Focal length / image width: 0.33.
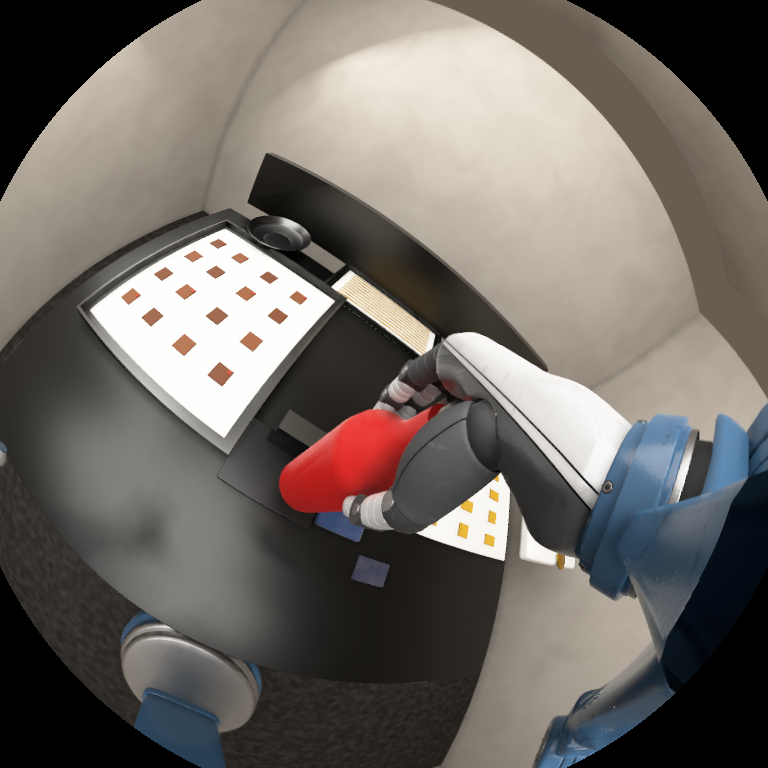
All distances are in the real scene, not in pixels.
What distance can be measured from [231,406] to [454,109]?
6.100 feet

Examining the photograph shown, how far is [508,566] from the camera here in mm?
1575

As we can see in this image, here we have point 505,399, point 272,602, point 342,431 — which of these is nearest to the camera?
point 505,399

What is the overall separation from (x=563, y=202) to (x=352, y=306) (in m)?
1.509

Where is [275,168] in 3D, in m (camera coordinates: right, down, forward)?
(-0.479, -0.951, 0.775)

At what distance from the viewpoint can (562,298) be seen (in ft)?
4.848

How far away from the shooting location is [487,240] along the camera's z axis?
1406 millimetres

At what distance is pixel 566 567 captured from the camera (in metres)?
0.853

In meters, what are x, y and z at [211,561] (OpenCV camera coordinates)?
(-0.336, 0.346, 0.333)

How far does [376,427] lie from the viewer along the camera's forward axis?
0.203m

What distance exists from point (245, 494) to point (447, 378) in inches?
18.81

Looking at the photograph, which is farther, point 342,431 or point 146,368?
point 146,368

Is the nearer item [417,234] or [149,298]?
[149,298]

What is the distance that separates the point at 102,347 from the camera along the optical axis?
350mm

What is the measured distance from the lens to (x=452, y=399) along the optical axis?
0.239 metres

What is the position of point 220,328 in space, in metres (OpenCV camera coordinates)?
(-0.430, -0.146, 0.569)

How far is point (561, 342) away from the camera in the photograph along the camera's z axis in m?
1.711

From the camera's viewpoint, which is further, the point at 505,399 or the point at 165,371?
the point at 165,371

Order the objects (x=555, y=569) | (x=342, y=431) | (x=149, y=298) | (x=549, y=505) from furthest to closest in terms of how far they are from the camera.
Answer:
(x=555, y=569) → (x=149, y=298) → (x=342, y=431) → (x=549, y=505)

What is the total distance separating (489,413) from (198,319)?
0.716m

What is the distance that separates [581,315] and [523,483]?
6.921 feet

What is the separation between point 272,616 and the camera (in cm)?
33.2

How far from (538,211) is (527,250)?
288 millimetres
